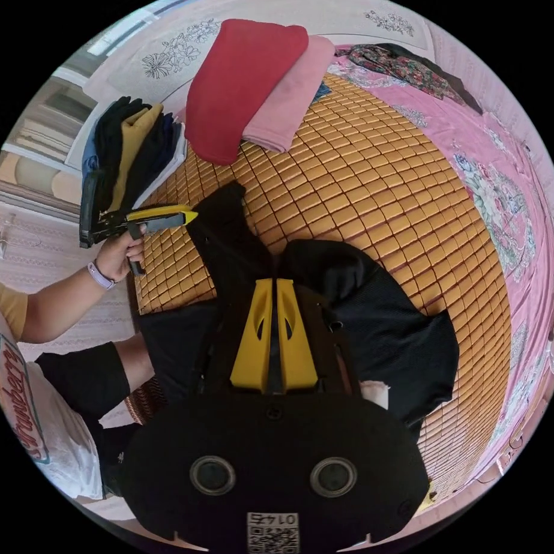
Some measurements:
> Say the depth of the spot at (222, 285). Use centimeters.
Approximately 26.1 cm.
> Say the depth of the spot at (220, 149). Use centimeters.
Approximately 24.2 cm.
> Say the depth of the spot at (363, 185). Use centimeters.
Approximately 21.9 cm.
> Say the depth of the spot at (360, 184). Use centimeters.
Approximately 21.9 cm.
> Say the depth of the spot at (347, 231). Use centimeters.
Approximately 22.0 cm.
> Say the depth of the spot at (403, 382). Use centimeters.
Approximately 17.8 cm.
